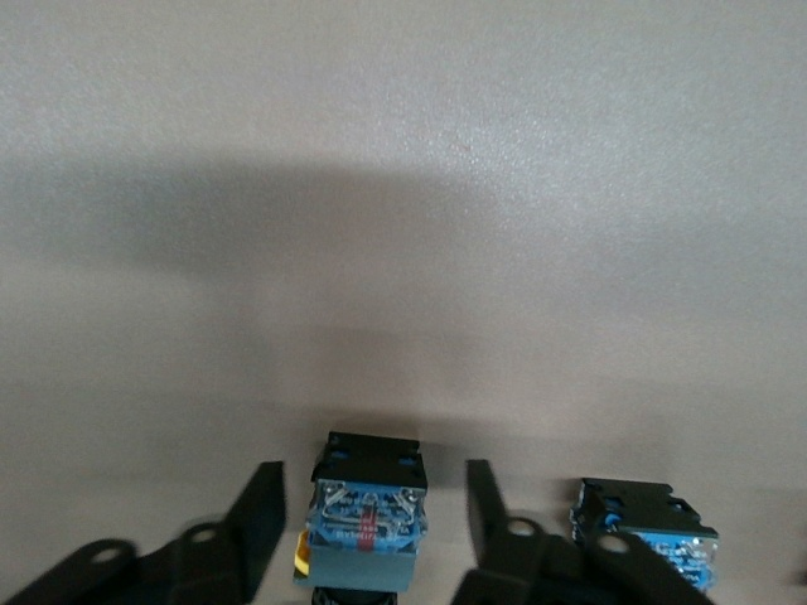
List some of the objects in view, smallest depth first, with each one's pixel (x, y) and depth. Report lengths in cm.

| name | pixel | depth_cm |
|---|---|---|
| blue transparent electrical relay | [367, 519] | 14.4 |
| blue transparent electrical relay | [667, 523] | 15.3 |

